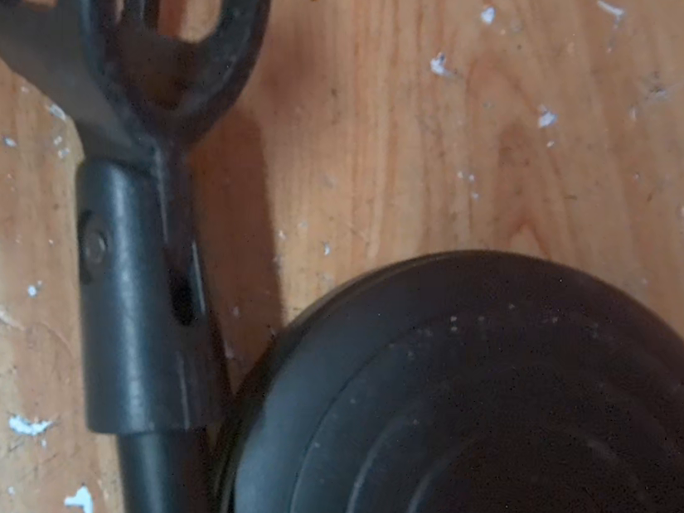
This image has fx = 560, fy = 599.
* **estimated depth of the spot at (37, 334):** 10.5 cm
* **estimated depth of the spot at (232, 16):** 10.0 cm
* **estimated depth of the spot at (590, 430):** 11.5 cm
